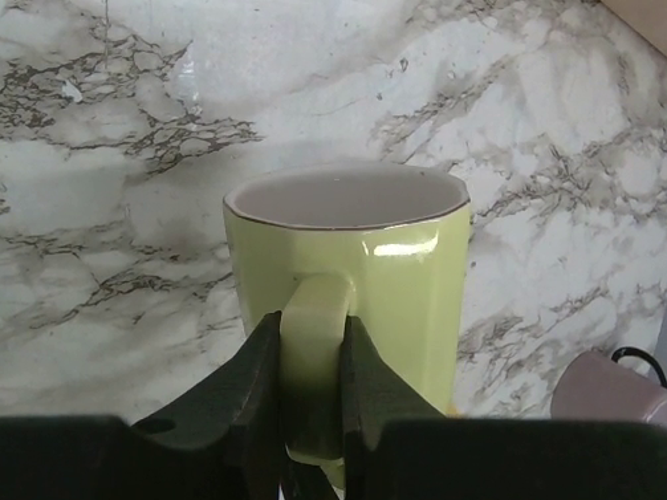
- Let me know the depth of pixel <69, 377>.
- Pixel <69, 377> sits about 257 mm away.
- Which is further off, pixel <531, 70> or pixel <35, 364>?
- Pixel <531, 70> is further.
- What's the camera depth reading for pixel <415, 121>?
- Its depth is about 334 mm.
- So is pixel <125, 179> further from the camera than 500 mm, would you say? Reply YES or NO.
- NO
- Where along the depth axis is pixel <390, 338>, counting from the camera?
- It's roughly 158 mm from the lens.
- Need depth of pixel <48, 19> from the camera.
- Close to 212 mm.
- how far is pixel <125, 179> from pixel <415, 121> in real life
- About 181 mm, straight-line.
